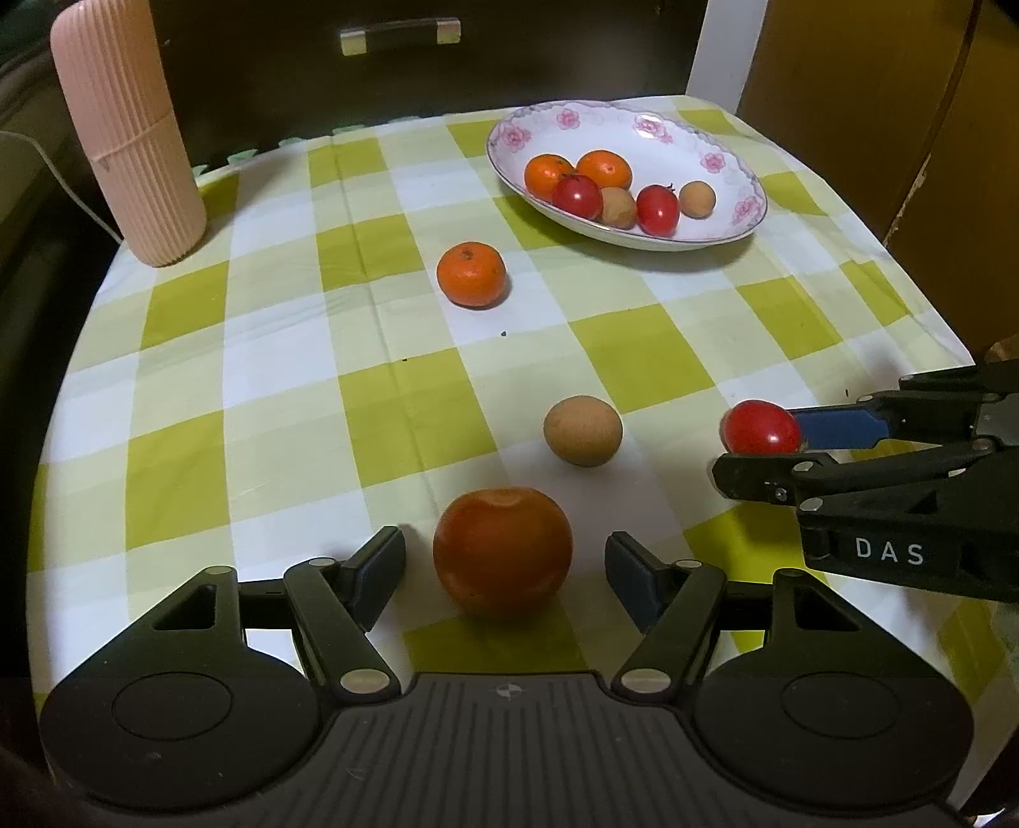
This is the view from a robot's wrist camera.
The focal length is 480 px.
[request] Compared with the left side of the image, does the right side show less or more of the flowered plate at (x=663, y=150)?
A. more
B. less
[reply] A
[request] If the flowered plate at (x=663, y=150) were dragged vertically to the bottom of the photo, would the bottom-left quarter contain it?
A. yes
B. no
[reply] B
